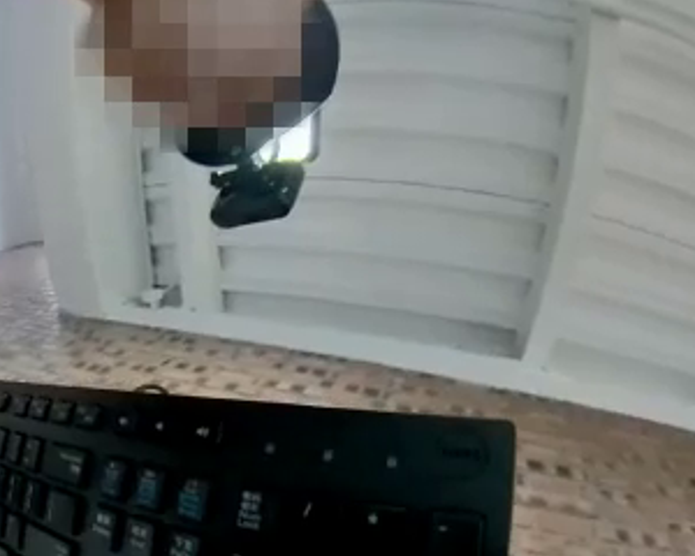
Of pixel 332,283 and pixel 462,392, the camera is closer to pixel 462,392.
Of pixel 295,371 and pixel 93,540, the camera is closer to pixel 93,540.
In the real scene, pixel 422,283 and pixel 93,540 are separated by 5.0 ft, point to point.
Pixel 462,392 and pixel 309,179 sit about 3.6 ft from each other.
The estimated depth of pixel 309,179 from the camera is 5.2 ft.
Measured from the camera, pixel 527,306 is 4.7 ft away.
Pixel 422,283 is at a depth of 5.1 ft.
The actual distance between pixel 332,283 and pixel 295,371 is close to 2.1 ft.
